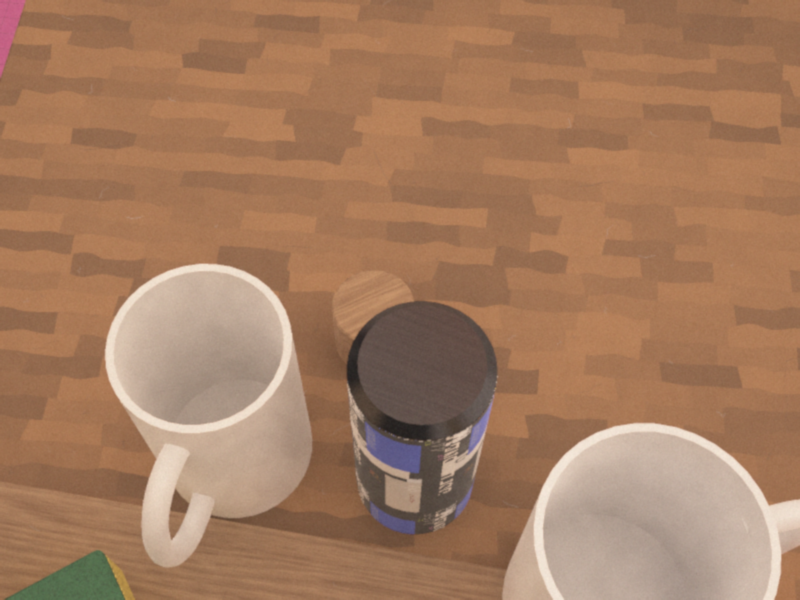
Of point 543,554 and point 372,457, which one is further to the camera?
point 372,457

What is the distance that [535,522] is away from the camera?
35.6 centimetres

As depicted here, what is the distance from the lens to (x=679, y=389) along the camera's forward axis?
503mm

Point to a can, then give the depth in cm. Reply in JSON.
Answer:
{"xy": [419, 412], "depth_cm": 35.4}

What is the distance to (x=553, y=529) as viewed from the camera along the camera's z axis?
1.525 ft

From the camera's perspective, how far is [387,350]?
364mm

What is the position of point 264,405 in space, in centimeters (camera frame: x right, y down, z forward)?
(-4.9, 3.8, 37.9)

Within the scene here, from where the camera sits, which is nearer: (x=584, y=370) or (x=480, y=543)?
(x=480, y=543)

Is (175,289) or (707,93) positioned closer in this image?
(175,289)

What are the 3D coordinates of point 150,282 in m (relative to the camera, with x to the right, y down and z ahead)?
(-0.096, -0.007, 0.400)

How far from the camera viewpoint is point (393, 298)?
482 mm

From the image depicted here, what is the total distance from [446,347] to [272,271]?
187 millimetres

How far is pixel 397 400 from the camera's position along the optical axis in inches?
14.02

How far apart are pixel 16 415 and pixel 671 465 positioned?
30.1 cm

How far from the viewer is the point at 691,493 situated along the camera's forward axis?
15.91 inches

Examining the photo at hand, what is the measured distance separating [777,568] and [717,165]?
27.1 centimetres

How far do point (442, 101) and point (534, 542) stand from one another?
0.979 feet

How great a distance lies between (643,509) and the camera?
0.446 m
